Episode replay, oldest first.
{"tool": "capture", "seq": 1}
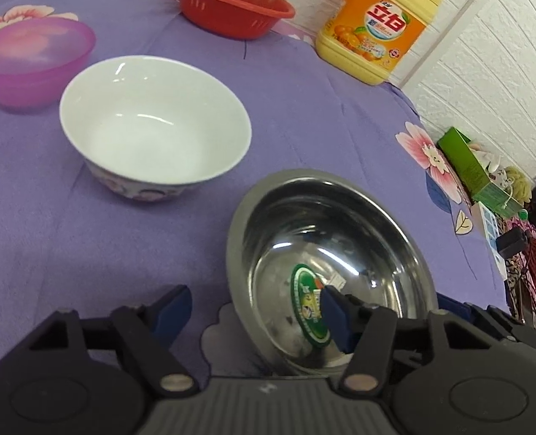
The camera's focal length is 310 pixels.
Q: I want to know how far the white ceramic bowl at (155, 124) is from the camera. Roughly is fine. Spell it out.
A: two hundred two millimetres
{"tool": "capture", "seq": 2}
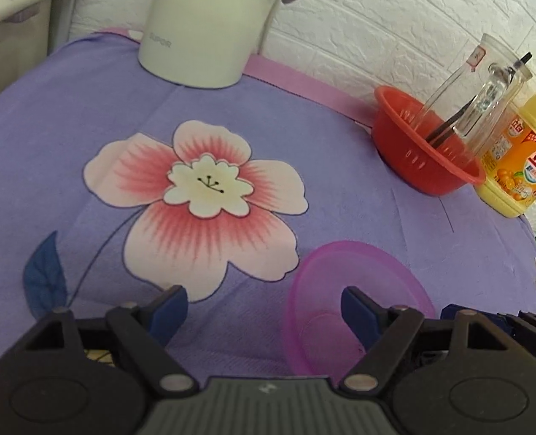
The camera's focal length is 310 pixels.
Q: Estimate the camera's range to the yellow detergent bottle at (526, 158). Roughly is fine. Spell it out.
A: three hundred seventy-one millimetres
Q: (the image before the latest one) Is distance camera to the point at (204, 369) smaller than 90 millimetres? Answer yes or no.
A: no
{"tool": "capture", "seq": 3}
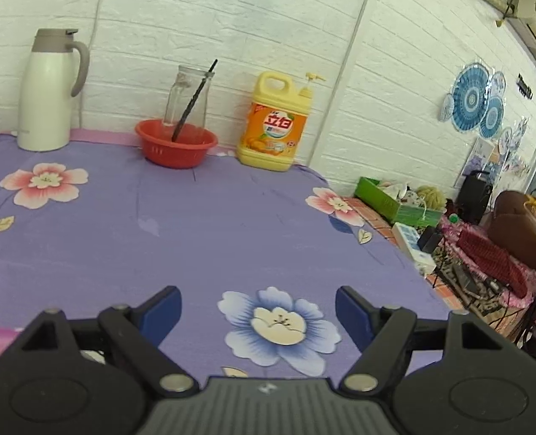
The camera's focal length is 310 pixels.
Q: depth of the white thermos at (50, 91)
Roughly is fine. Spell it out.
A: four hundred seventy-two millimetres
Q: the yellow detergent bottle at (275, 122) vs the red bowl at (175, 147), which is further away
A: the yellow detergent bottle
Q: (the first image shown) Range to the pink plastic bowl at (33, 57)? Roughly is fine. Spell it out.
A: one hundred ninety-nine millimetres
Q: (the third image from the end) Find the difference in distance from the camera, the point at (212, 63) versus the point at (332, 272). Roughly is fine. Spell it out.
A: one hundred three millimetres
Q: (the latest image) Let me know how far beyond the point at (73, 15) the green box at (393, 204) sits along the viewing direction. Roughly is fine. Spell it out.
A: four hundred twenty-six millimetres
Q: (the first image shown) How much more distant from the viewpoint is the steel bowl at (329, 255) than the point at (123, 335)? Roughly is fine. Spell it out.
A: one hundred thirty-seven millimetres
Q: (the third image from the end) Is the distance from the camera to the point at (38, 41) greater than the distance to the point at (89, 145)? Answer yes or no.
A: yes
